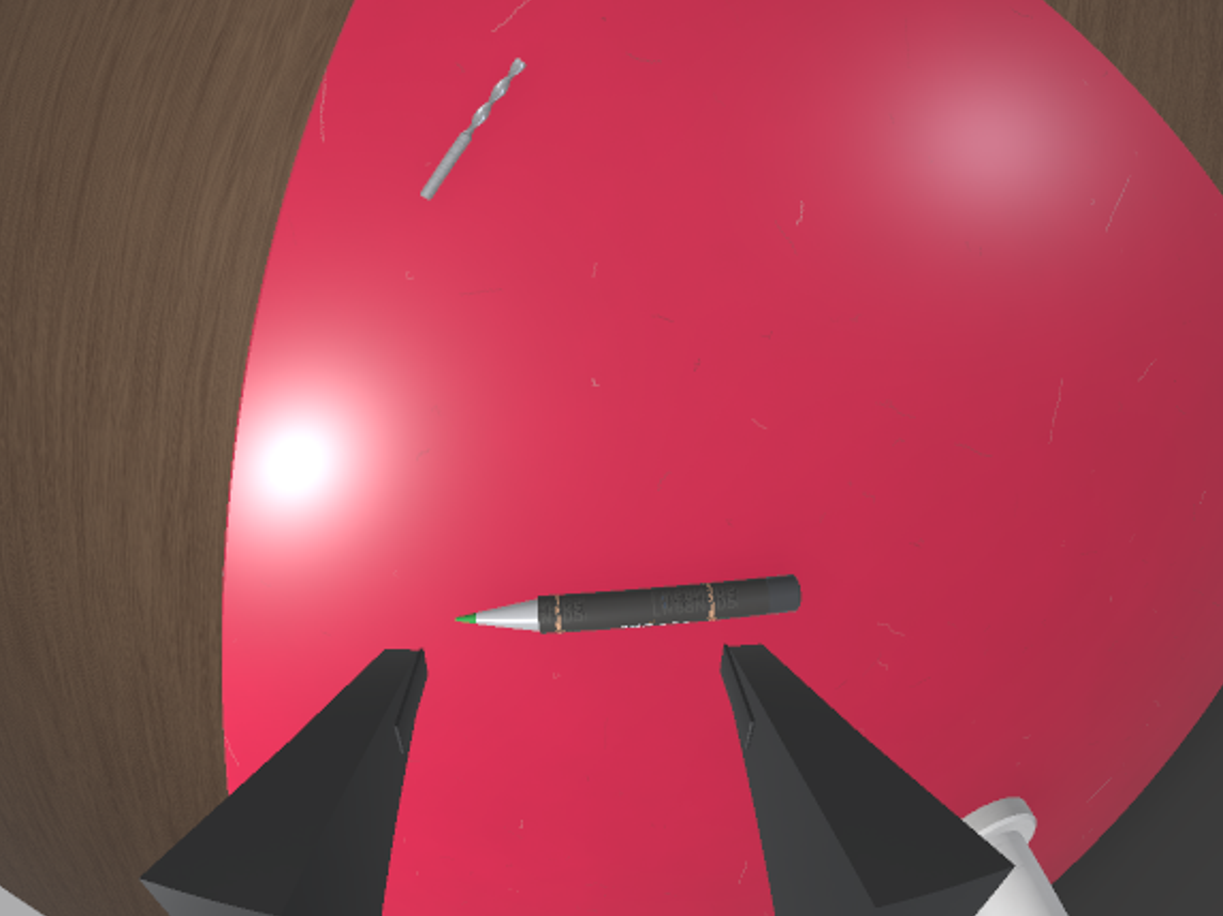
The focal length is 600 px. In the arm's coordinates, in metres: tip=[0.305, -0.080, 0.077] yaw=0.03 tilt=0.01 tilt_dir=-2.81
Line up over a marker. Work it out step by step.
Marker: pixel (647, 607)
Going straight down, the gripper lands at: (574, 456)
Gap right in the image ≈ 0.027 m
Gap up in the image ≈ -0.056 m
Image right, in the arm's axes = (cos(yaw), sin(yaw)) = (cos(0.03), sin(0.03)) = (1.000, 0.030)
Image up, in the arm's axes = (-sin(yaw), cos(yaw)) = (-0.030, 1.000)
Move = gap right × image right + gap up × image up = 0.027 × (1.000, 0.030) + (-0.056) × (-0.030, 1.000) = (0.029, -0.055) m
Target = tip + move = (0.305, -0.080) + (0.029, -0.055) = (0.334, -0.135) m
Length of the move = √(0.029² + (-0.055)²) = 0.062 m
Lined up before moving (within 0.02 m)? 0.062 ≥ 0.02, so no
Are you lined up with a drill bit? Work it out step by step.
Drill bit: pixel (466, 135)
Going straight down, the gripper lands at: (574, 456)
Gap right in the image ≈ -0.035 m
Gap up in the image ≈ 0.113 m
Image right, in the arm's axes = (cos(yaw), sin(yaw)) = (cos(0.03), sin(0.03)) = (1.000, 0.030)
Image up, in the arm's axes = (-sin(yaw), cos(yaw)) = (-0.030, 1.000)
Move = gap right × image right + gap up × image up = -0.035 × (1.000, 0.030) + 0.113 × (-0.030, 1.000) = (-0.038, 0.112) m
Target = tip + move = (0.305, -0.080) + (-0.038, 0.112) = (0.267, 0.032) m
Length of the move = √((-0.038)² + 0.112²) = 0.118 m
Lined up (within 0.02 m)? 0.118 ≥ 0.02, so no
